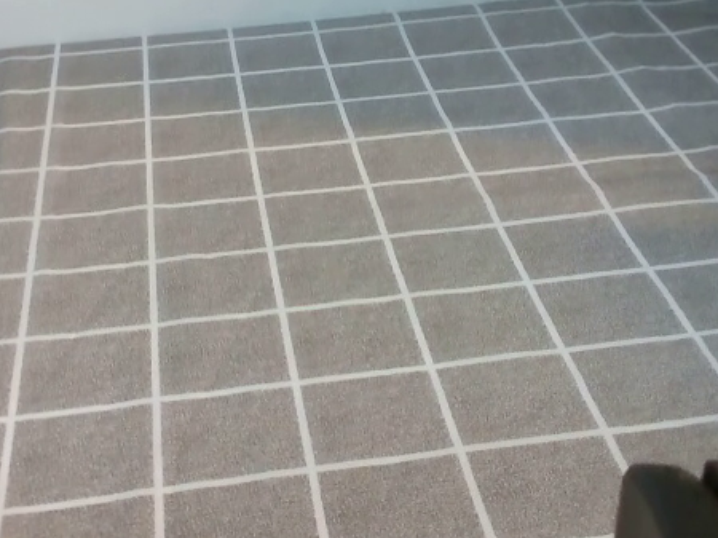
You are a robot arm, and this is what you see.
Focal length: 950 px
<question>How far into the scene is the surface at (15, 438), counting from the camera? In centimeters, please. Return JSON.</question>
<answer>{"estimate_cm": 32.8}</answer>
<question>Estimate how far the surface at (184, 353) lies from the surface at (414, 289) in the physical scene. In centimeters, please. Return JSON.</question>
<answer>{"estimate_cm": 9.5}</answer>
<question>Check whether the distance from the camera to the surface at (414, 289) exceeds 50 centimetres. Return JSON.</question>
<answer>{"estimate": false}</answer>
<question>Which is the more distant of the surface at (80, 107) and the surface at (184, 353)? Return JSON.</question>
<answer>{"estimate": "surface at (80, 107)"}</answer>
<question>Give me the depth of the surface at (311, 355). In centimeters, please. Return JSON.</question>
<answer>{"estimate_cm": 35.8}</answer>
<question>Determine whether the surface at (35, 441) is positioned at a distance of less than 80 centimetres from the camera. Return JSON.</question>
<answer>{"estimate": true}</answer>
